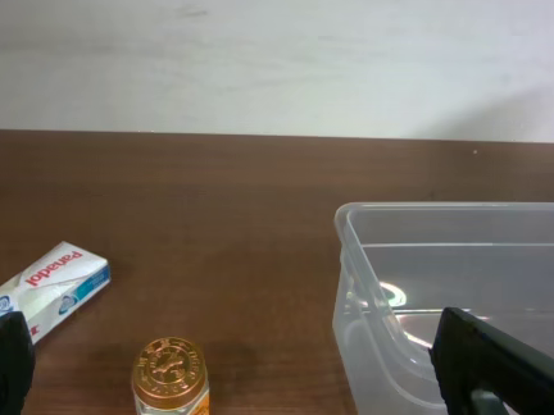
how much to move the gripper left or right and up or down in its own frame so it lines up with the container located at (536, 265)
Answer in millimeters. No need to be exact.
227 mm right, then 121 mm down
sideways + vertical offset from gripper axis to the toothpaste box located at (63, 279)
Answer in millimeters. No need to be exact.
131 mm left, then 128 mm down
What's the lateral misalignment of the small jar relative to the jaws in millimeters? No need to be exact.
33 mm left
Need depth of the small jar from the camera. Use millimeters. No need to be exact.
214 mm
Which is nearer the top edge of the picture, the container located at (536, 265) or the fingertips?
the container located at (536, 265)
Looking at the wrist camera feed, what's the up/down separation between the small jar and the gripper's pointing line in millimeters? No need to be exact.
117 mm down
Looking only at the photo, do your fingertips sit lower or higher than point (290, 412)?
higher
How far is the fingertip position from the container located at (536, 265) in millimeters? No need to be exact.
316 mm
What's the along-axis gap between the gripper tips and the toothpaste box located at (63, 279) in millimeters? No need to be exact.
177 mm
